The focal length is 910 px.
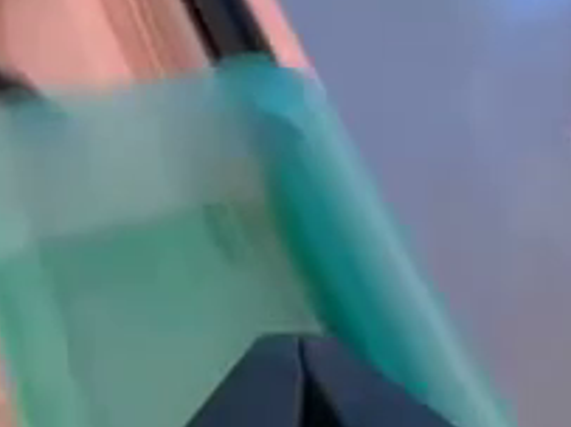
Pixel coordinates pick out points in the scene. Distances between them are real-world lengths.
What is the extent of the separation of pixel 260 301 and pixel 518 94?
5.131ft

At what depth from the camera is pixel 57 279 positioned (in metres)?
0.33

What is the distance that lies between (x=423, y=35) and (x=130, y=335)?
1615 millimetres

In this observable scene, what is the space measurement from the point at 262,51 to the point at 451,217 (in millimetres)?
1225

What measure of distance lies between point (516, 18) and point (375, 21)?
1.049 feet

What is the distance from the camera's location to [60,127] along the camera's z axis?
29.1cm

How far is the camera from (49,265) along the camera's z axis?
32.7 cm

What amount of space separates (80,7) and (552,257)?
130.8cm

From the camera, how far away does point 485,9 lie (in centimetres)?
194.3

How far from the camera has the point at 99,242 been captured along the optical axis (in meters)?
0.34

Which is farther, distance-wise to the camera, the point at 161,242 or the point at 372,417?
the point at 161,242

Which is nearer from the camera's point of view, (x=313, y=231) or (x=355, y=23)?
(x=313, y=231)

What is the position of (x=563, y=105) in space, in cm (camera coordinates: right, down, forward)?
(53.6, -21.1, 181.6)

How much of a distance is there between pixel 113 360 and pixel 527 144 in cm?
151.7

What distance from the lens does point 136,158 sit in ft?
1.05

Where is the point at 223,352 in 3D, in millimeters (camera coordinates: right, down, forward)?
(-22, 49, 323)

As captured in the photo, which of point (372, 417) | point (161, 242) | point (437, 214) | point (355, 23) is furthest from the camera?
point (355, 23)

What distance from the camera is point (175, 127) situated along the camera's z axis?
31.7 cm

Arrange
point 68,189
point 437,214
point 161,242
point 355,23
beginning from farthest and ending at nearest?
point 355,23
point 437,214
point 161,242
point 68,189

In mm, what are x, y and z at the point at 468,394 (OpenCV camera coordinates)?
(53, 53, 272)

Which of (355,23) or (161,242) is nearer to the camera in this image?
(161,242)

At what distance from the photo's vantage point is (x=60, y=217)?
0.33m

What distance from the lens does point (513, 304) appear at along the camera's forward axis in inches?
59.53
